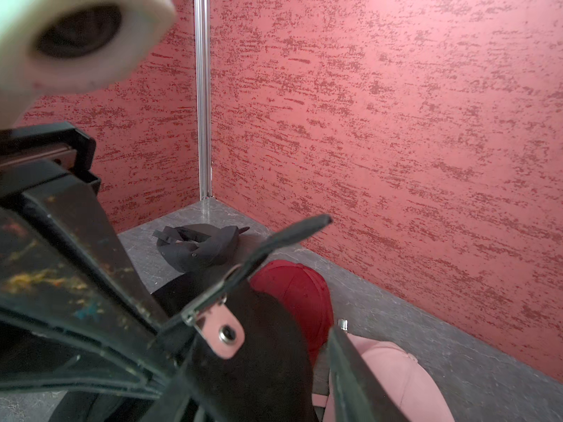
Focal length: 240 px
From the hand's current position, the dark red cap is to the right.
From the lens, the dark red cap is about 45.1 cm away.
